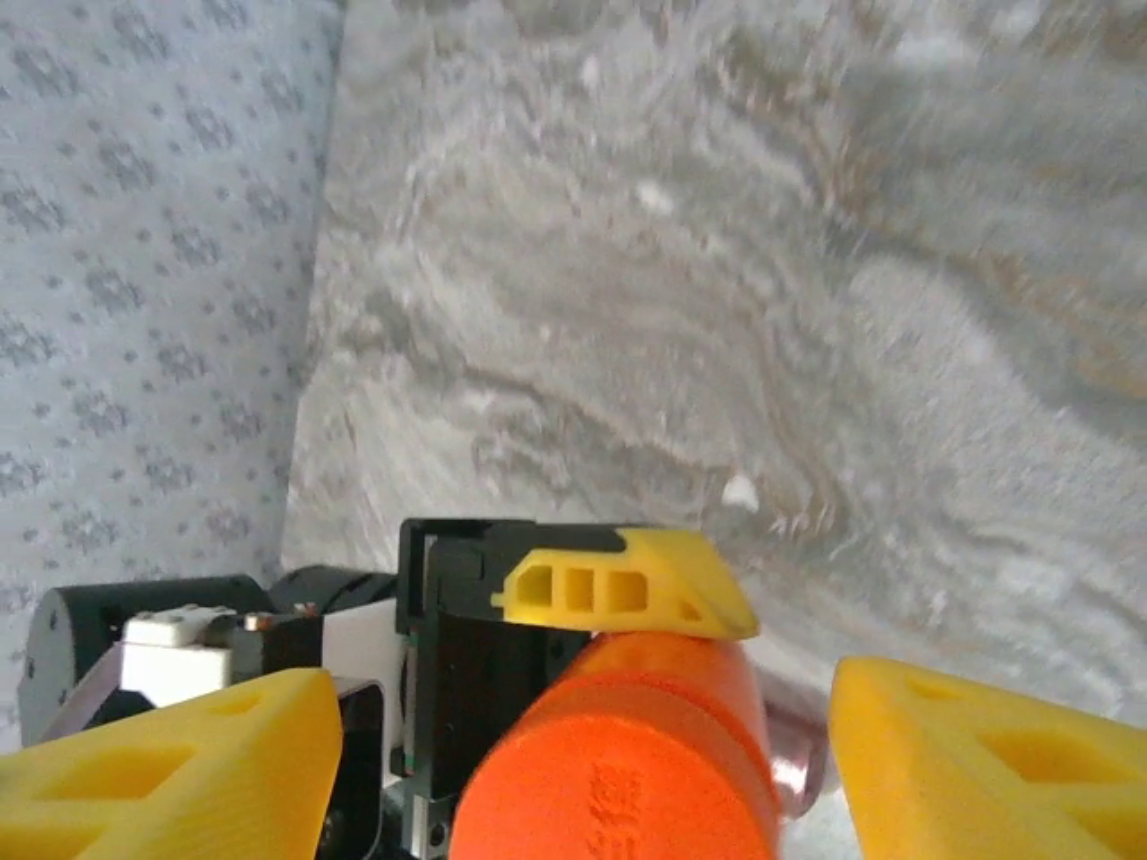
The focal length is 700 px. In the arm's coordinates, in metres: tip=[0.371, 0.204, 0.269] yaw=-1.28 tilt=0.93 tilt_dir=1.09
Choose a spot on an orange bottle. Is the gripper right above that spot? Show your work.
Orange bottle: at (638, 760)
Where the gripper would land: (1025, 579)
Error right in the image ≈ 0.000 m
Error up in the image ≈ -0.011 m
Image right, in the arm's axes = (cos(yaw), sin(yaw)) = (cos(-1.28), sin(-1.28)) = (0.287, -0.958)
Image up, in the arm's axes = (-sin(yaw), cos(yaw)) = (0.958, 0.287)
Move = error right × image right + error up × image up = 0.000 × (0.287, -0.958) + (-0.011) × (0.958, 0.287) = (-0.011, -0.003) m
Goal = tip + move = (0.371, 0.204) + (-0.011, -0.003) = (0.360, 0.201) m
Length of the move = √((-0.011)² + (-0.003)²) = 0.011 m
Lined up (within 0.02 m)? 0.011 < 0.02, so yes
